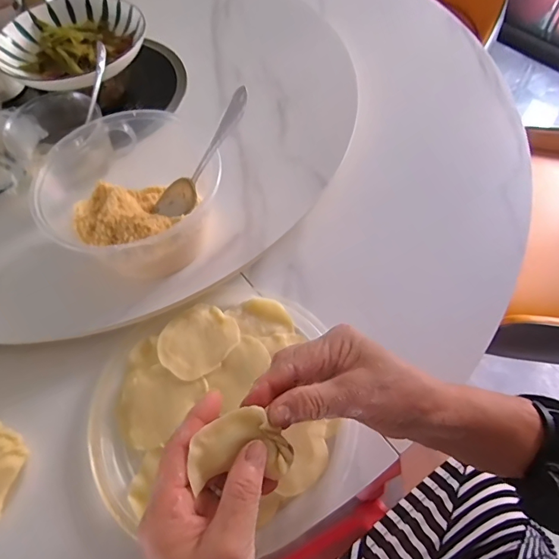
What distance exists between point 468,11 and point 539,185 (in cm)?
71.8

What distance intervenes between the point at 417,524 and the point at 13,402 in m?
0.491

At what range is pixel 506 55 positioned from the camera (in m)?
2.154

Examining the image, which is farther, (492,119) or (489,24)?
(489,24)

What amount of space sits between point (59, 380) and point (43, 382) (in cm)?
1.5

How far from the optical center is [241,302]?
435 mm

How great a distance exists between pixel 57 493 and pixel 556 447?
0.397 m

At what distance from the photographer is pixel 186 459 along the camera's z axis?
0.840 ft

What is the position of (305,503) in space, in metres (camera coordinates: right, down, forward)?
(0.022, 0.188, 0.346)

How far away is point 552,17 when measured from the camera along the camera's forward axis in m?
2.069

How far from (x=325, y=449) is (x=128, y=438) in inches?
6.96

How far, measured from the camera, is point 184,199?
45.0 cm

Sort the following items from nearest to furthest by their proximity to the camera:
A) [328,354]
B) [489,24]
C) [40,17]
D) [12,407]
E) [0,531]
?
[328,354], [0,531], [12,407], [40,17], [489,24]

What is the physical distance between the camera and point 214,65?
60.7cm

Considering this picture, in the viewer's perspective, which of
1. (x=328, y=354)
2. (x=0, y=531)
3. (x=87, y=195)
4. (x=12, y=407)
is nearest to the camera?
(x=328, y=354)

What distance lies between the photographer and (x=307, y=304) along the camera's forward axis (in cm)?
44.6

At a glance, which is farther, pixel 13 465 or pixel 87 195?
pixel 87 195

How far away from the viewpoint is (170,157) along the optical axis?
0.480m

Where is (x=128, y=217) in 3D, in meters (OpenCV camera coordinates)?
(-0.145, -0.059, 0.396)

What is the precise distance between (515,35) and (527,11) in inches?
4.55

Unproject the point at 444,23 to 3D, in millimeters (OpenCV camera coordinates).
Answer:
(287, -445, 716)

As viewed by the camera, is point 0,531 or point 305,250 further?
point 305,250

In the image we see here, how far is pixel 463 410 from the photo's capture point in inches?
11.10
